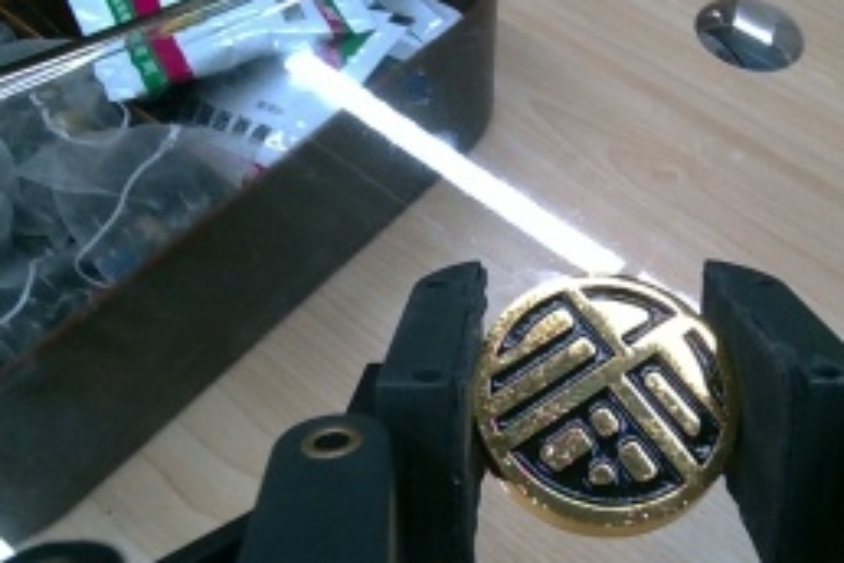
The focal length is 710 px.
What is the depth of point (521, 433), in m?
0.085
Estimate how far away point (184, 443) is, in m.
0.208
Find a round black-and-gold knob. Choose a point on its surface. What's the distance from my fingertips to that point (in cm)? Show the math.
Where the fingertips would meet: at (587, 322), depth ≈ 11.2 cm
Round black-and-gold knob: at (603, 400), depth ≈ 8.7 cm
Forward = object depth − fingertip depth = 8.7 − 11.2 = -2.5 cm
Right of the fingertips ≈ 0.0 cm
Down from the fingertips ≈ 0.8 cm
Straight-line distance = √(forward² + right² + down²) = √((-2.5)² + 0.0² + 0.8²) = 2.6 cm
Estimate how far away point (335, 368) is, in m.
0.224
